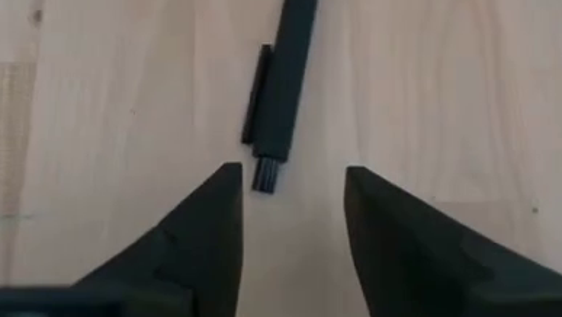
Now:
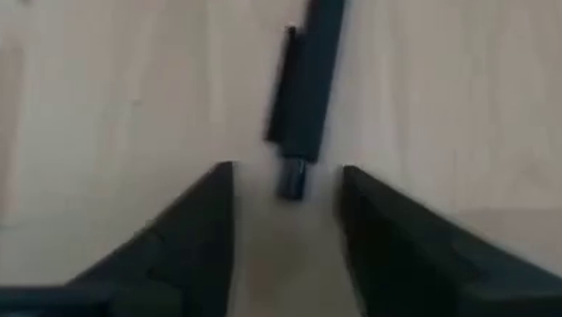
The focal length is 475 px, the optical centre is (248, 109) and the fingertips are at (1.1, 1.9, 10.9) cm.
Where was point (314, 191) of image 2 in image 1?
[283, 189]
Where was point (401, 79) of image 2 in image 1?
[360, 89]
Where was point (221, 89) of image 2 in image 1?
[205, 99]
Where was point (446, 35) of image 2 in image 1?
[400, 51]
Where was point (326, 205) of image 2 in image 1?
[293, 200]
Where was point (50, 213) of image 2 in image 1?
[60, 205]
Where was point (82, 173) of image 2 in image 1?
[87, 172]
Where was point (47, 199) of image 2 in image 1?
[58, 194]
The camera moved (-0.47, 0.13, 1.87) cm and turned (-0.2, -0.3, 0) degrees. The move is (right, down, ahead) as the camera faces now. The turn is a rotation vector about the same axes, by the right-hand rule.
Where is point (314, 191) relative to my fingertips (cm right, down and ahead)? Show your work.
In image 1: (283, 189)
Lens distortion: small
Without the rotation = (283, 189) rotated by (0.2, 0.3, 0) degrees = (285, 187)
Disparity in x = 285 - 314 = -29 px
Pixels from centre = 285 - 248 = 37 px
Depth = (focal length * move right - pixels from centre * move ahead) / disparity = (475 * (-0.47) - 37 * 1.87) / (-29) = (-223.25 - 69.19) / (-29) = -292.44 / (-29) = 10.1 cm
Right of the camera = (x - centre x) * depth / focal length = (314 - 248) * 10.1 / 475 = 1.4 cm
Down from the camera = (y - centre y) * depth / focal length = (191 - 109) * 10.1 / 475 = 1.7 cm
From the fingertips = (right, down, depth) - fingertips = (1.4, 1.7, 10.1) - (1.1, 1.9, 10.9) = (0.3, -0.2, -0.8) cm
Between the fingers? yes
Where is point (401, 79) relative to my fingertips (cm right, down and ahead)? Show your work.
In image 1: (360, 89)
Lens distortion: small
Without the rotation = (360, 89) rotated by (0.2, 0.3, 0) degrees = (363, 87)
Disparity in x = 363 - 401 = -38 px
Pixels from centre = 363 - 248 = 115 px
Depth = (focal length * move right - pixels from centre * move ahead) / disparity = (475 * (-0.47) - 115 * 1.87) / (-38) = (-223.25 - 215.05) / (-38) = -438.3 / (-38) = 11.5 cm
Right of the camera = (x - centre x) * depth / focal length = (401 - 248) * 11.5 / 475 = 3.7 cm
Down from the camera = (y - centre y) * depth / focal length = (79 - 109) * 11.5 / 475 = -0.7 cm
From the fingertips = (right, down, depth) - fingertips = (3.7, -0.7, 11.5) - (1.1, 1.9, 10.9) = (2.6, -2.6, 0.6) cm
Between the fingers? no
